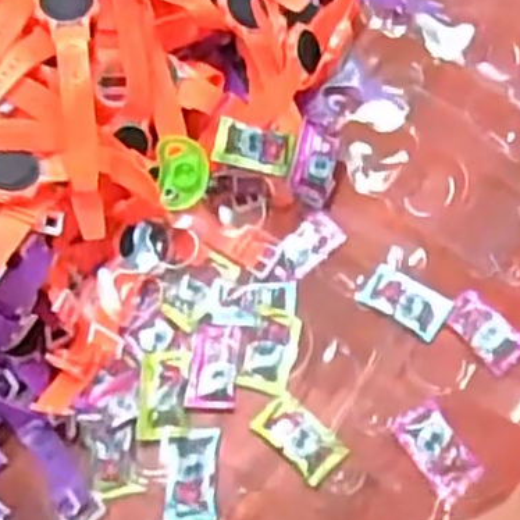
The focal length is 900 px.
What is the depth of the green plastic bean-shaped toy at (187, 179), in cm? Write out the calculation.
Endpoints: (181, 135), (181, 213)
Real size ≈ 4.9 cm
Apparent size = 213 − 135 = 78 px
Distance from the camera = focal length × real size ÷ apparent size = 900 × 4.9 ÷ 78 = 56.5 cm
